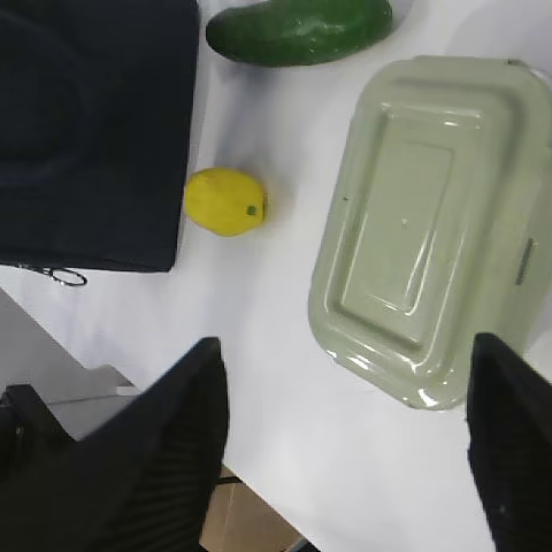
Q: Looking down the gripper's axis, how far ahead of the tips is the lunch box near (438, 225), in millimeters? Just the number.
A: 122
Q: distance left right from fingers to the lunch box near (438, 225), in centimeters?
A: right 4.3
